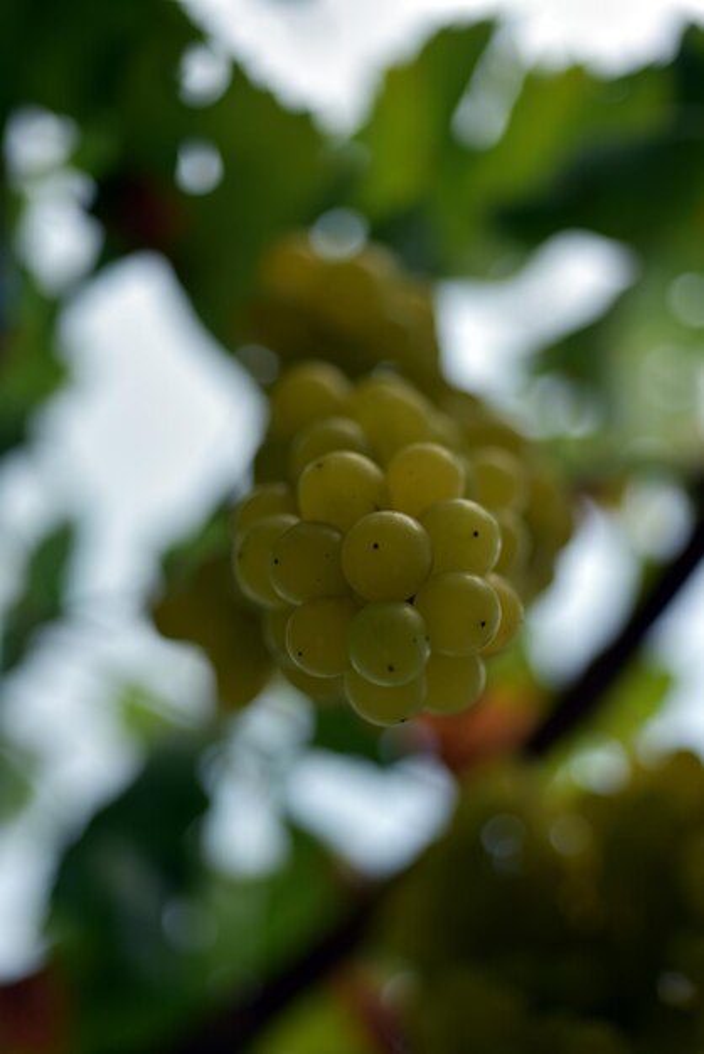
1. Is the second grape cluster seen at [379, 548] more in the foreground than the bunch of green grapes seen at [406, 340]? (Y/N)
Y.
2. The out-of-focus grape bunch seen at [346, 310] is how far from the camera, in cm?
46.8 centimeters.
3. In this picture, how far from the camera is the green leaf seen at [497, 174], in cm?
57.5 centimeters.
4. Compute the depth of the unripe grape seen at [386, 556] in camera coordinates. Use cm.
35.5 centimeters.
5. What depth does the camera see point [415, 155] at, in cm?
57.6 centimeters.
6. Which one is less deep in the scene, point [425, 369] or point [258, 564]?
Point [258, 564].
